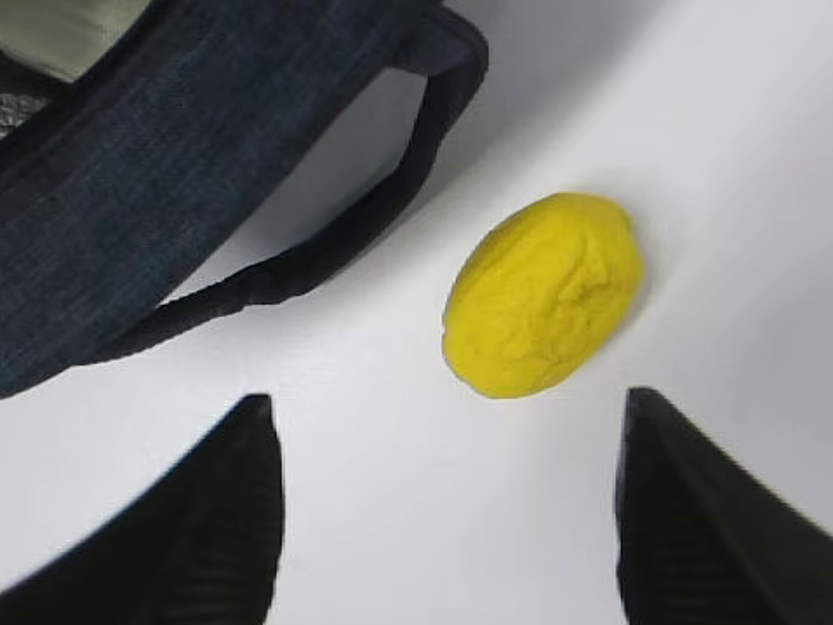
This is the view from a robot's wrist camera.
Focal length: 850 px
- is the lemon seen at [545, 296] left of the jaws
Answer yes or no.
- no
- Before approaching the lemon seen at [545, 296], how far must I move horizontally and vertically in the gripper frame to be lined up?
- 3.0 cm right, 3.0 cm down
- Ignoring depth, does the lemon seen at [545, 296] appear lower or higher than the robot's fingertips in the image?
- higher
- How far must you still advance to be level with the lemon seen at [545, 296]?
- ~10.9 cm
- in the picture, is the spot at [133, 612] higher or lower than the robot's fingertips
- lower
